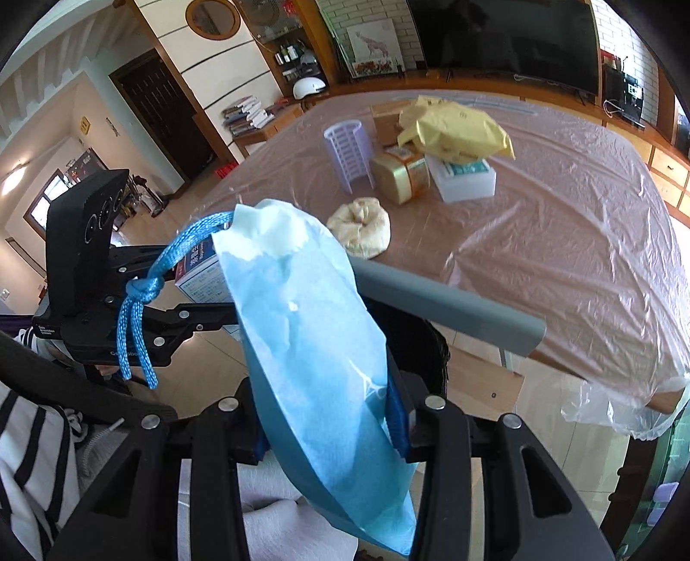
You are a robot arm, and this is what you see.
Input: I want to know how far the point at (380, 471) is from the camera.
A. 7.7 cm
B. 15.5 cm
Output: A
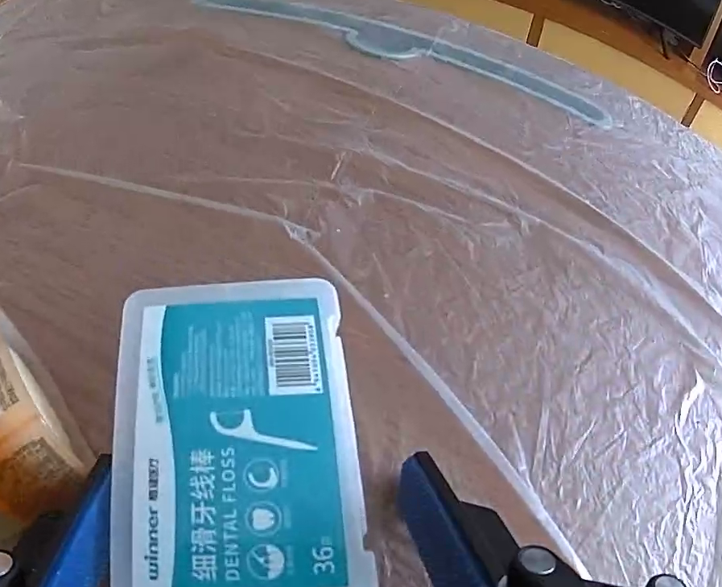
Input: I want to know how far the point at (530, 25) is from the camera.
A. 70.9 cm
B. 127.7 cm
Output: B
